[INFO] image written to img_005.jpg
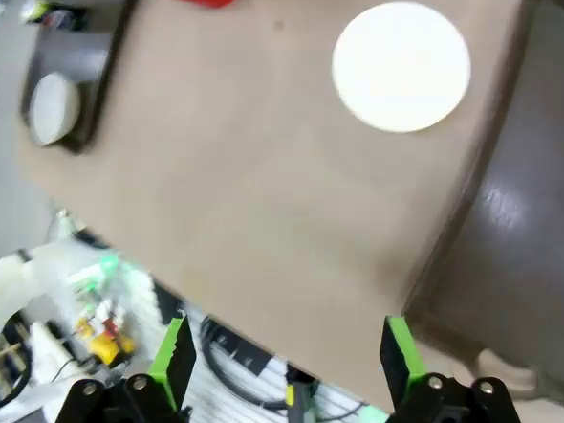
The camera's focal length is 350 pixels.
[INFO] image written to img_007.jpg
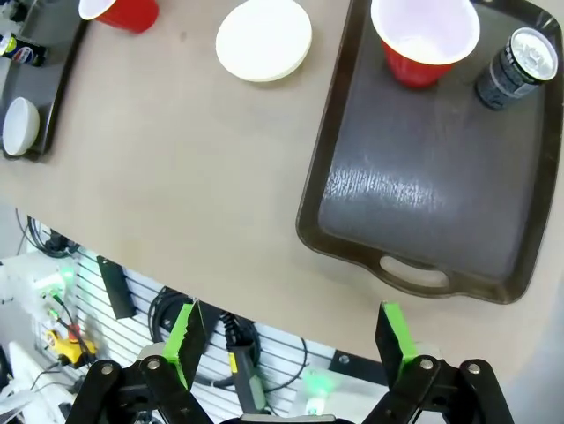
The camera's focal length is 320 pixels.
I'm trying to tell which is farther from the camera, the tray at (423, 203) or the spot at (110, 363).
the tray at (423, 203)
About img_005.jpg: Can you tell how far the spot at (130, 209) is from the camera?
approx. 46.8 centimeters
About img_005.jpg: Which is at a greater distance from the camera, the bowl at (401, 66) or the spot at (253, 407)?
the spot at (253, 407)
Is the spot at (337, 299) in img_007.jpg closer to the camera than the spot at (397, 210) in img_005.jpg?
no
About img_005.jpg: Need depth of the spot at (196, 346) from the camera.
approx. 64.0 centimeters
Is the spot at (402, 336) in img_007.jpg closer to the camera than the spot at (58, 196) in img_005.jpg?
yes
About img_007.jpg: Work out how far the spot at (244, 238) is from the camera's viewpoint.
approx. 39.9 centimeters
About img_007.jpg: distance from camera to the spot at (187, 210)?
approx. 41.6 centimeters
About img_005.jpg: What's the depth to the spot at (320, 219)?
approx. 35.8 centimeters
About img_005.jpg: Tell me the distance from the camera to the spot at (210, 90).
approx. 39.0 centimeters
